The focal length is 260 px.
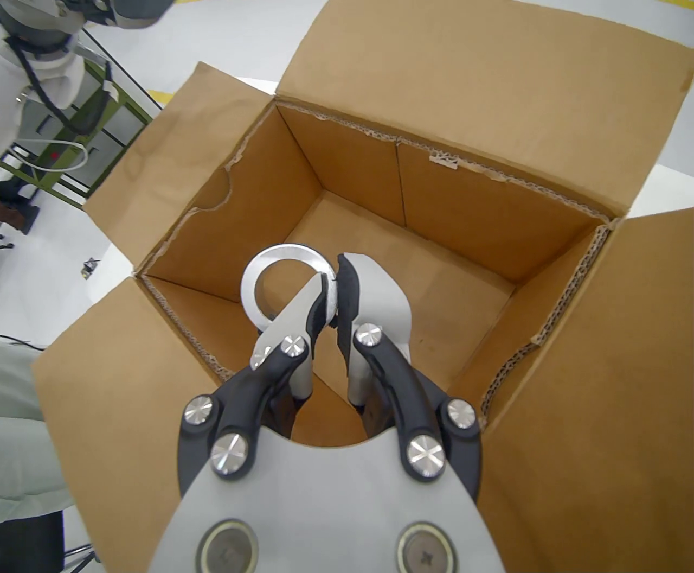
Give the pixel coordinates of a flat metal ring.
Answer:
(283, 251)

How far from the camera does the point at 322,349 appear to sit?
1.065 ft

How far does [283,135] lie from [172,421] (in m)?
0.288

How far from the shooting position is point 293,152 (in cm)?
31.1

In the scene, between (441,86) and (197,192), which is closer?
(441,86)

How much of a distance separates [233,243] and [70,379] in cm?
19.5

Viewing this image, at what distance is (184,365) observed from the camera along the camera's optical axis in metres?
0.192

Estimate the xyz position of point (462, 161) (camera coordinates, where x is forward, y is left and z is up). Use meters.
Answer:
(0.177, -0.089, 0.080)

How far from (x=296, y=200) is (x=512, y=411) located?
328 millimetres

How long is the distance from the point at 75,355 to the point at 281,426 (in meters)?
0.244

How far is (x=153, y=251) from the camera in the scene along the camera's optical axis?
9.93 inches

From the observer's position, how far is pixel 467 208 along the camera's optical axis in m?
0.216

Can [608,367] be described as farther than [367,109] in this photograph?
No

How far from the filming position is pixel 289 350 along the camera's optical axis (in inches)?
3.36

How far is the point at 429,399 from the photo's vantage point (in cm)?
7.5

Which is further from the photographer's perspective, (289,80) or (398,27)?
(289,80)

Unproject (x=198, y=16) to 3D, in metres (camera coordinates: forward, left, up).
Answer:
(2.177, 1.256, 2.390)

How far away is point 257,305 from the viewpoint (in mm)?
128
